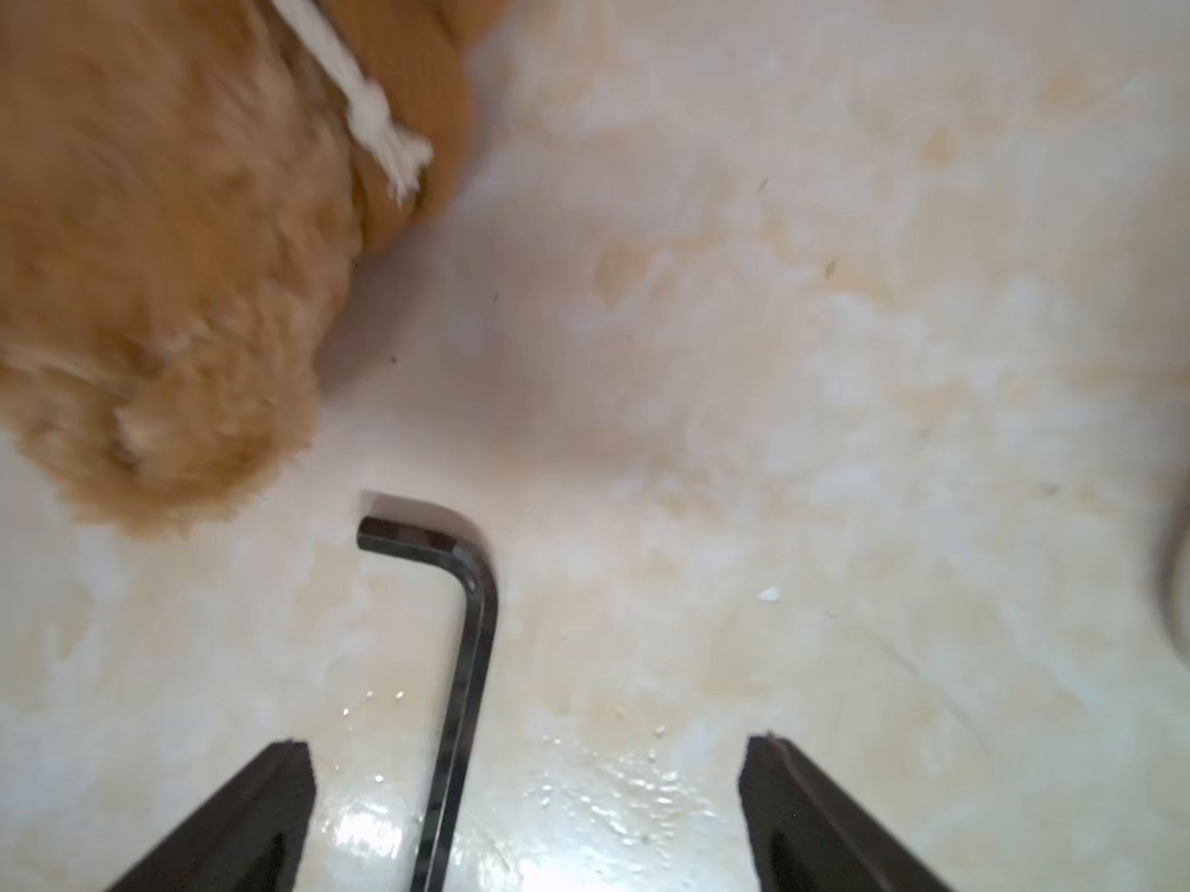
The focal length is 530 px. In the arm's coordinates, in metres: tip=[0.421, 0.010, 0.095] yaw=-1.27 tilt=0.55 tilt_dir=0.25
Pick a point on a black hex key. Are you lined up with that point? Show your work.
Black hex key: pixel (468, 648)
Spot straight below the gripper: (515, 654)
Error right in the image ≈ -0.015 m
Error up in the image ≈ 0.003 m
Image right, in the arm's axes = (cos(yaw), sin(yaw)) = (cos(-1.27), sin(-1.27)) = (0.296, -0.955)
Image up, in the arm's axes = (-sin(yaw), cos(yaw)) = (0.955, 0.296)
Move = error right × image right + error up × image up = -0.015 × (0.296, -0.955) + 0.003 × (0.955, 0.296) = (-0.002, 0.015) m
Target = tip + move = (0.421, 0.010) + (-0.002, 0.015) = (0.419, 0.025) m
Length of the move = √((-0.002)² + 0.015²) = 0.015 m
Lined up (within 0.02 m)? 0.015 < 0.02, so yes
